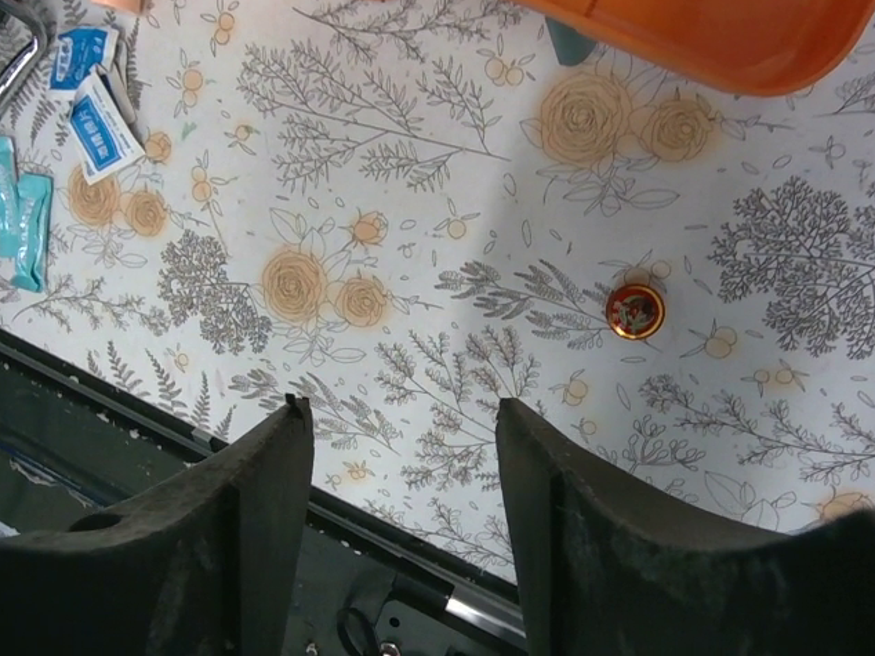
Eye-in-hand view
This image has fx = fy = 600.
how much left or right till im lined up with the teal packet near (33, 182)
Probably 23.6 cm left.

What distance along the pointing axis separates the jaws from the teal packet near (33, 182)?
About 23.2 cm, forward only.

